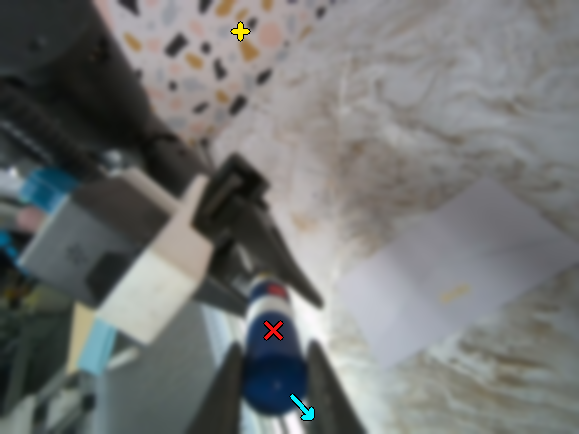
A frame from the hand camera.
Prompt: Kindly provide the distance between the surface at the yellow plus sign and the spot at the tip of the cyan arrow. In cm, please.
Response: 68.8 centimetres

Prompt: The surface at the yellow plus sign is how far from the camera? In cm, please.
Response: 56.6 centimetres

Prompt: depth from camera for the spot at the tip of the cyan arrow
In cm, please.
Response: 7.4 centimetres

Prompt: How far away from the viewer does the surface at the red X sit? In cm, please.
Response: 9.4 centimetres

